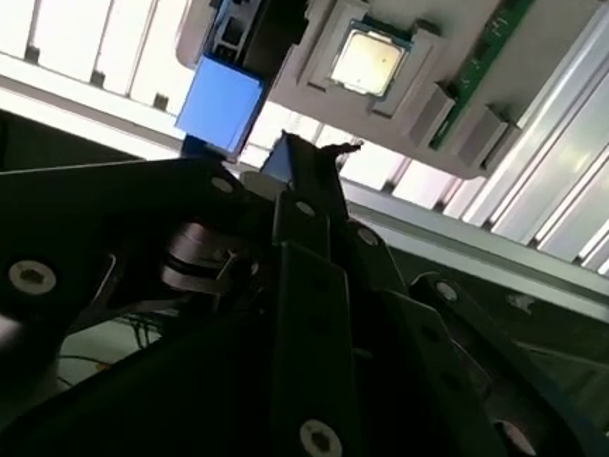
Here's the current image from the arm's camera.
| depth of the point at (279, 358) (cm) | 7.4 |
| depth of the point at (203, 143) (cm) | 18.4 |
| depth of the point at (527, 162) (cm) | 37.3 |
